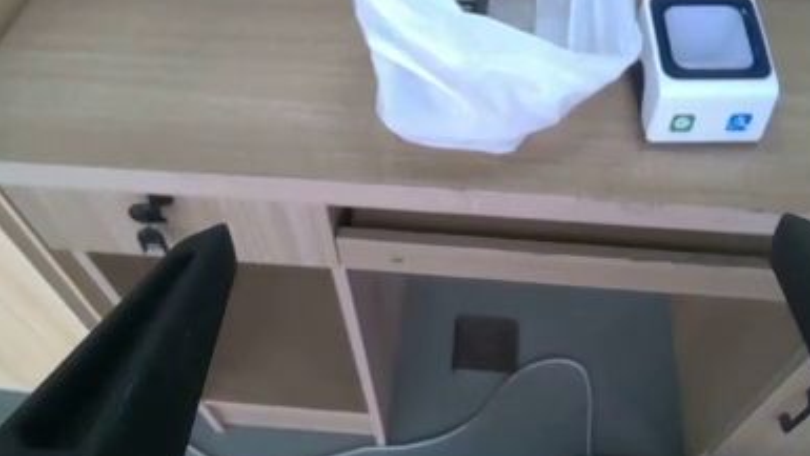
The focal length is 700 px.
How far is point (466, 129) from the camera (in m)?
0.518
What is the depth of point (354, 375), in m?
1.103
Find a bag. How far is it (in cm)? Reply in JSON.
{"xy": [484, 74], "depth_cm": 50.5}
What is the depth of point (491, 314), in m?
1.299
